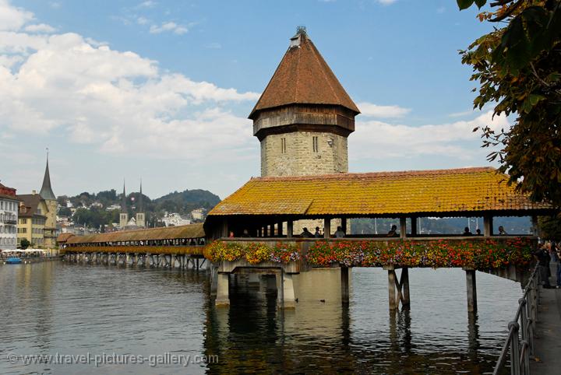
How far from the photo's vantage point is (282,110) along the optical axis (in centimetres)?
5434

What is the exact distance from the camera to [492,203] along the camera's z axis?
68.5 ft

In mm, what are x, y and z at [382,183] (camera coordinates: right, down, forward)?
(4146, -143, 24172)

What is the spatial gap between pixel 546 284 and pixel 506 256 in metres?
1.60

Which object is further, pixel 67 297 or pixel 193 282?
pixel 193 282

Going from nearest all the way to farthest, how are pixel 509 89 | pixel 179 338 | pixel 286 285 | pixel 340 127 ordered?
pixel 509 89 < pixel 179 338 < pixel 286 285 < pixel 340 127

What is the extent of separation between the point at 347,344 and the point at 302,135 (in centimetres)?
3717

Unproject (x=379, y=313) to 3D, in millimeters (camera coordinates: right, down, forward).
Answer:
(4114, 5211, 24547)

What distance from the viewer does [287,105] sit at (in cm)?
5391

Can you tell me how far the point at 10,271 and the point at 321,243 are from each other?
47.4 meters

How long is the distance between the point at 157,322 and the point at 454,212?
11842 mm

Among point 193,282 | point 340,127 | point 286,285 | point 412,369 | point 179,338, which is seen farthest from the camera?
point 340,127

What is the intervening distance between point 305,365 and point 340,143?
42347 mm

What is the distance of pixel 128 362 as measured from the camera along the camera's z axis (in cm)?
1580

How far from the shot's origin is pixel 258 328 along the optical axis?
20.5m

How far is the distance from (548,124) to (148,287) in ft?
107

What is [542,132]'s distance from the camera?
36.6 ft

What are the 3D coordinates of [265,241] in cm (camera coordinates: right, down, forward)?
(-59, 210, 2303)

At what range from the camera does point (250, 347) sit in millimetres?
17312

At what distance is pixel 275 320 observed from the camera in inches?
873

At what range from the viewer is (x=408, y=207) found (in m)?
21.9

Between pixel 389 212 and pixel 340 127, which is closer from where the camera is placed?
pixel 389 212

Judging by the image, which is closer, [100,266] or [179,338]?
[179,338]
